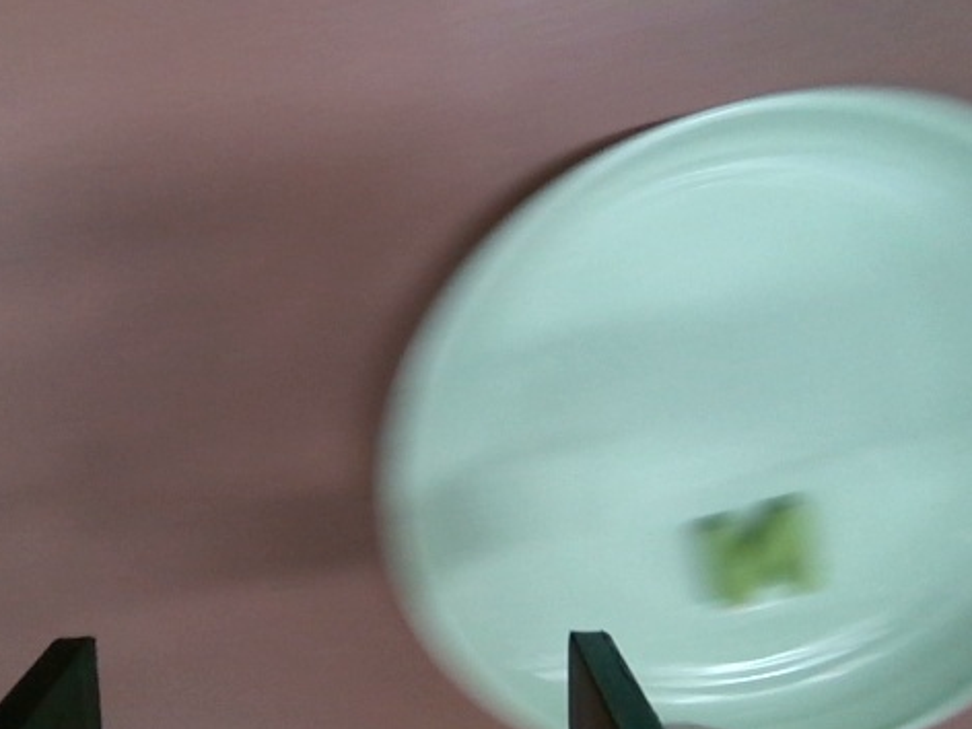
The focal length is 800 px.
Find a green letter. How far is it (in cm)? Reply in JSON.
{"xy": [758, 552], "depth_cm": 23.8}
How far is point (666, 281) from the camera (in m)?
0.21
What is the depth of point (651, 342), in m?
0.22
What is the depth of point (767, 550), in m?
0.24
